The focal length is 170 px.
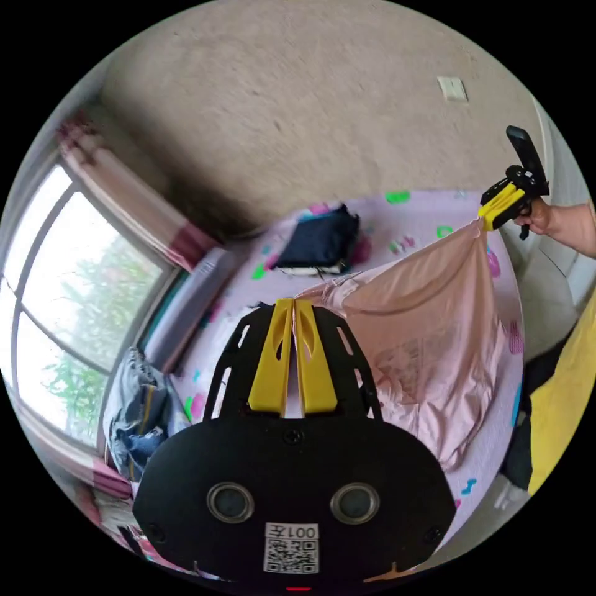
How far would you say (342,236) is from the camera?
535 mm
